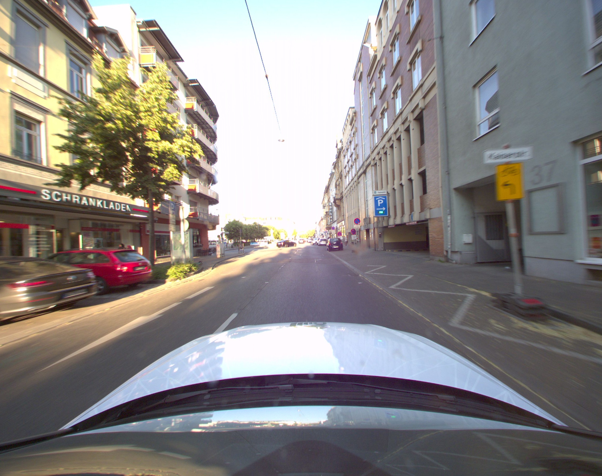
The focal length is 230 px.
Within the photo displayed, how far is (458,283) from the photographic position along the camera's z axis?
6.45 meters

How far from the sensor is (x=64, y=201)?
34.0 feet

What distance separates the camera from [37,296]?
4.70m

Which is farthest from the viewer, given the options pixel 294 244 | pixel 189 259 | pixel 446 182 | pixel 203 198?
pixel 294 244

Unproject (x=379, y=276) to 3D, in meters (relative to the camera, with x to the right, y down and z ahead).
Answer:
(2.87, 1.54, 8.71)

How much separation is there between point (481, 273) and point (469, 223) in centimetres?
301

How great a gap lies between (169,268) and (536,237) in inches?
515

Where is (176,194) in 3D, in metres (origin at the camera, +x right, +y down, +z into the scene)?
(-12.21, -3.95, 21.36)

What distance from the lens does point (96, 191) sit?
44.3 ft

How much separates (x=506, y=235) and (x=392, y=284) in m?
6.28

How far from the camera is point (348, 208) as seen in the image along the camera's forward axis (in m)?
35.5

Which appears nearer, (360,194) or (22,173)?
(22,173)

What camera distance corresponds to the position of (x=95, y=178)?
35.9 feet

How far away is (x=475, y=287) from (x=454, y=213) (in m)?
4.84

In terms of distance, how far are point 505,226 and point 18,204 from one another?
19.5 m

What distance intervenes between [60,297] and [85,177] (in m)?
7.95

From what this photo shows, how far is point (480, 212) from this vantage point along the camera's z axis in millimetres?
9424

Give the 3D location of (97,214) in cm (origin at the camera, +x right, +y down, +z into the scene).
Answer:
(-1092, -115, 1186)

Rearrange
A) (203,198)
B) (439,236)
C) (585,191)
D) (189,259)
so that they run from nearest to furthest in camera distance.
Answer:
(585,191), (439,236), (189,259), (203,198)

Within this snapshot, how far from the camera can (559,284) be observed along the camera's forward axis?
5.38 meters

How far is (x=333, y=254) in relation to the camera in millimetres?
21202

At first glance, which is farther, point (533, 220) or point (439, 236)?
point (439, 236)

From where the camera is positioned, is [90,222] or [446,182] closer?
[446,182]
